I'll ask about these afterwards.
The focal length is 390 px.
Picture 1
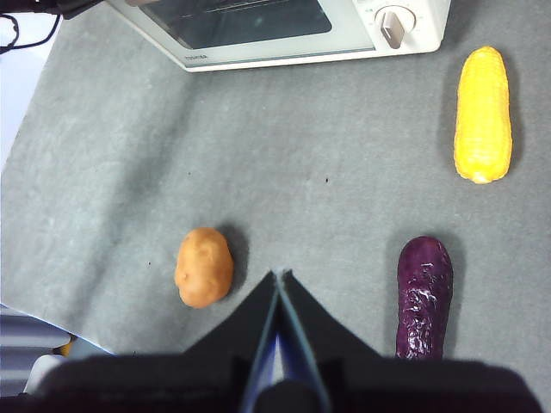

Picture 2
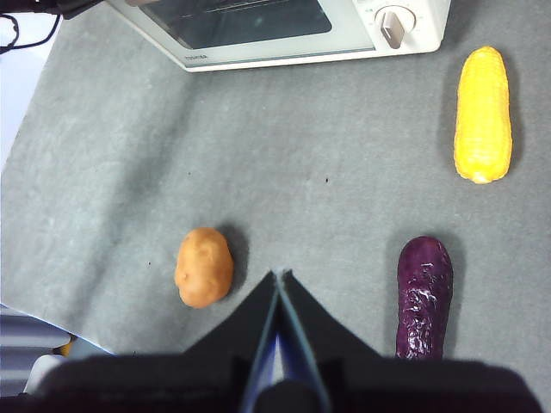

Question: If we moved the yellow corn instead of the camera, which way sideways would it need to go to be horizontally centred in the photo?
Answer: left

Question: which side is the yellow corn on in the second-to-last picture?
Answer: right

